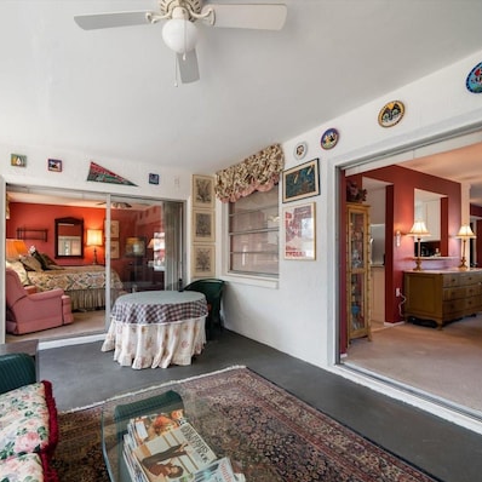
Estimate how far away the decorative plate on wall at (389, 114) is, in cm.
238.1
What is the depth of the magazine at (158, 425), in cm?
148.9
